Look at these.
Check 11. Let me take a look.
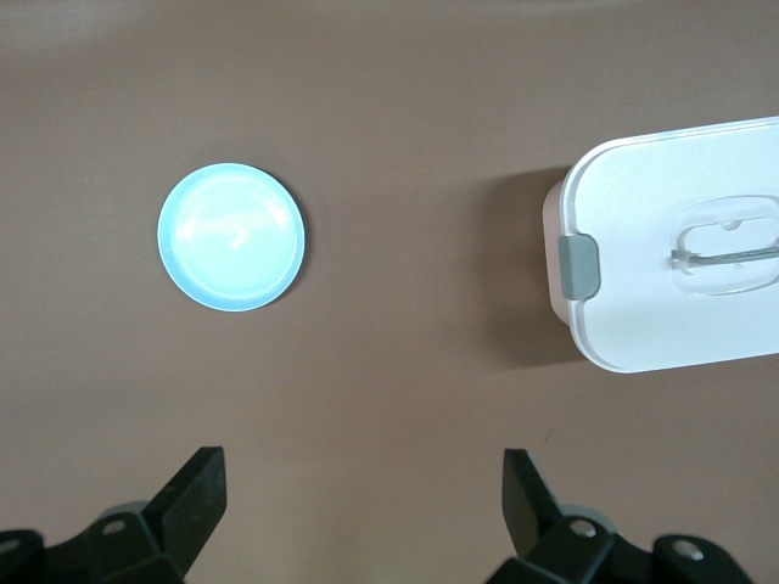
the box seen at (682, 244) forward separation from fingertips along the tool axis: 313 mm.
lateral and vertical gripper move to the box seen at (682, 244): Right by 298 mm, up by 88 mm.
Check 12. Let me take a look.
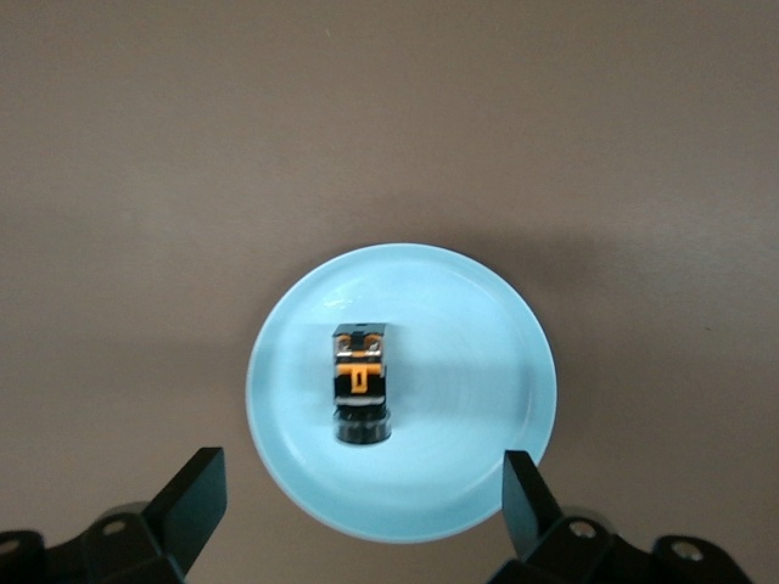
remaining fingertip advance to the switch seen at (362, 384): 99 mm.
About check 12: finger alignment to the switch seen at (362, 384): Left by 7 mm, up by 5 mm.
